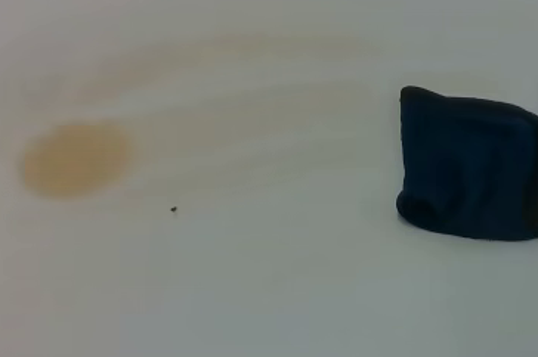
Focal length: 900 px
Could you tell me the width of the stain at pixel (x=73, y=161)?
A) 7 cm
B) 12 cm
A
